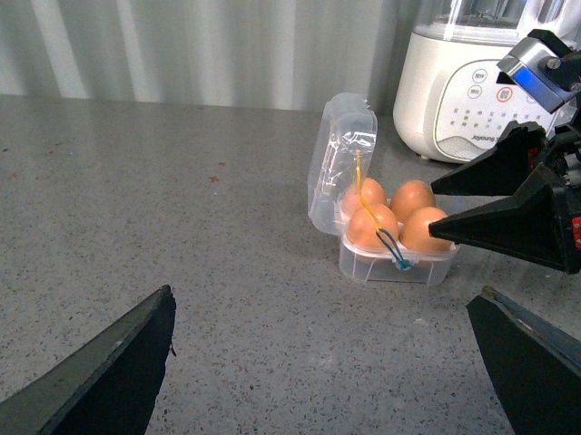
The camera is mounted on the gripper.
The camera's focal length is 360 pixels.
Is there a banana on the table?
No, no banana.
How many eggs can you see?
There are four eggs.
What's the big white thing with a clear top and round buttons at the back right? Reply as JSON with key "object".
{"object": "rice cooker"}
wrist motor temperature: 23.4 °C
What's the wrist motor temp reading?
23.4 °C
Report the point-to-point distance between the surface at <279, 47> and the box seen at <395, 263>. I need it in m. Just the number.
0.551
